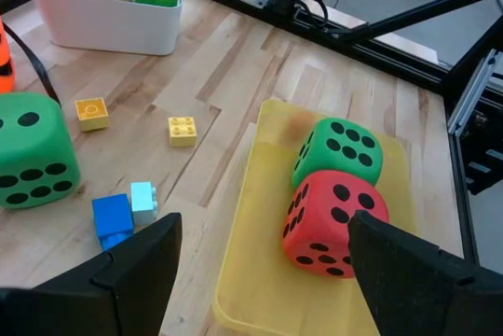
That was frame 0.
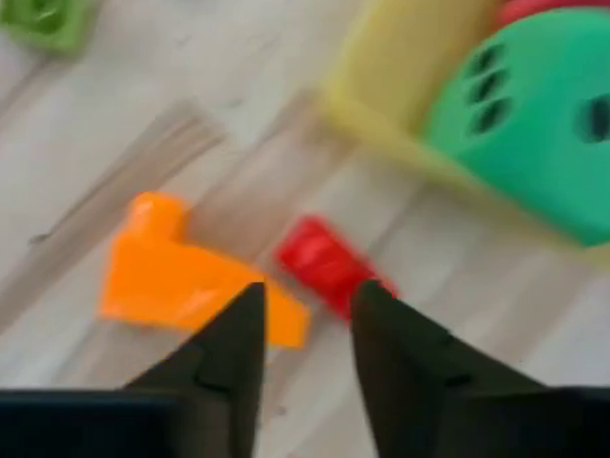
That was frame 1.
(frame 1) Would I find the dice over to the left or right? Right
